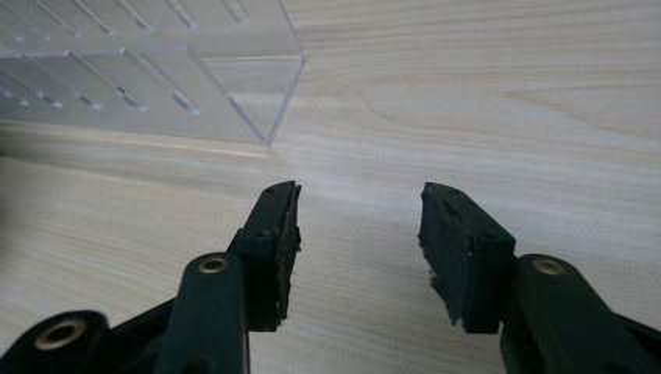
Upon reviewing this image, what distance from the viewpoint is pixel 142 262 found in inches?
6.92

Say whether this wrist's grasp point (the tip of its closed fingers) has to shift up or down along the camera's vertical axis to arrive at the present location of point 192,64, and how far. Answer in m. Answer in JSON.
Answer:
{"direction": "up", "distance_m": 0.054}

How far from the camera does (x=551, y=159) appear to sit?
13.8 cm

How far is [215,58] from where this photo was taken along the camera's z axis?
232 millimetres

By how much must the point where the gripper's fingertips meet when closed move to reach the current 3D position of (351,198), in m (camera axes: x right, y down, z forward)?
(0.001, -0.001, 0.044)

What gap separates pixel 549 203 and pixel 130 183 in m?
0.221

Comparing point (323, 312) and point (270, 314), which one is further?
point (323, 312)

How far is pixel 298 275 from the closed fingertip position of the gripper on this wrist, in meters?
0.053

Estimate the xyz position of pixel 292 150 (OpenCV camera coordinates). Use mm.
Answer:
(-20, -19, 180)

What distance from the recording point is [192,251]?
0.170 metres

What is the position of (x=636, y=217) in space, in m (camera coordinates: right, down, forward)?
(0.109, 0.011, 0.120)

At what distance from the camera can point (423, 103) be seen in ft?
0.555

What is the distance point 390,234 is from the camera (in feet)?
0.472

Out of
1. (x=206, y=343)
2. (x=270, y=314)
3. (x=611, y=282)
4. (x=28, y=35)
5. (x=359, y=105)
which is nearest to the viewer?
(x=206, y=343)

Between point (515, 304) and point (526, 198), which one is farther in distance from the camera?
point (526, 198)

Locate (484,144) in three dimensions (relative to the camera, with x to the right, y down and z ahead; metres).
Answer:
(0.068, -0.019, 0.150)

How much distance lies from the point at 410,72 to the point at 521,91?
5.4 cm

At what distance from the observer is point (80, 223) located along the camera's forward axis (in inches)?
8.01

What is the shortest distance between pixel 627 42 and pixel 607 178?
7.1cm

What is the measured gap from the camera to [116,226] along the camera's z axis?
193 millimetres

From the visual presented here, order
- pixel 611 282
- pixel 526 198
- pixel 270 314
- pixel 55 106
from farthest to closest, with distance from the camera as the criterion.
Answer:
pixel 55 106, pixel 526 198, pixel 611 282, pixel 270 314

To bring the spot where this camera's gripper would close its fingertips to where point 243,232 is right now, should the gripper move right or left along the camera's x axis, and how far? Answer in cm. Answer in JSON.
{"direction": "left", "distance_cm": 2.8}

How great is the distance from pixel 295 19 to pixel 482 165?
0.163 m

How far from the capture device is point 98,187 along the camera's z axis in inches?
8.40

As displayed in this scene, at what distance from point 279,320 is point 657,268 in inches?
4.91

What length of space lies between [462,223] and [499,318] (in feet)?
0.072
